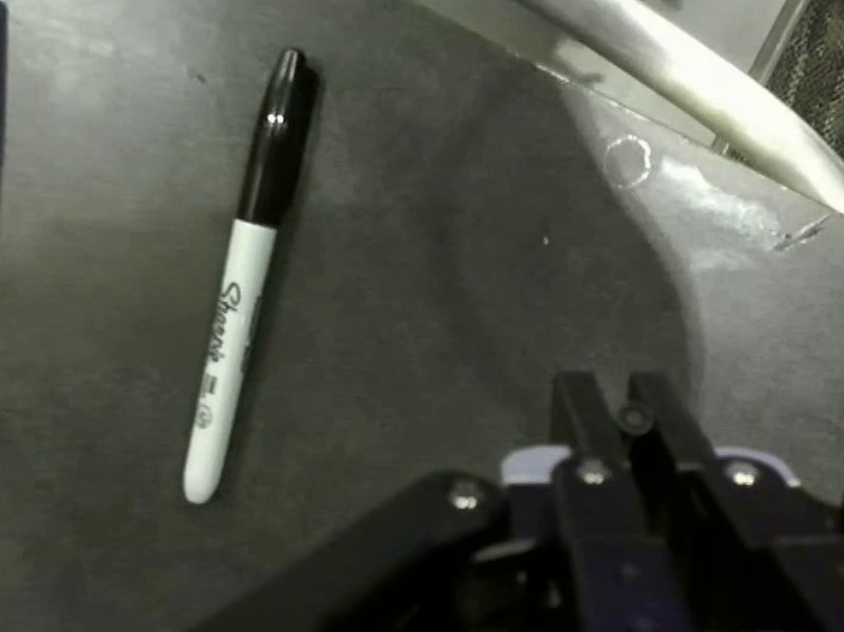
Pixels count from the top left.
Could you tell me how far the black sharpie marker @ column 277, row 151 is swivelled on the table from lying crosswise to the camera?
76°
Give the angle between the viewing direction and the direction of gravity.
7°
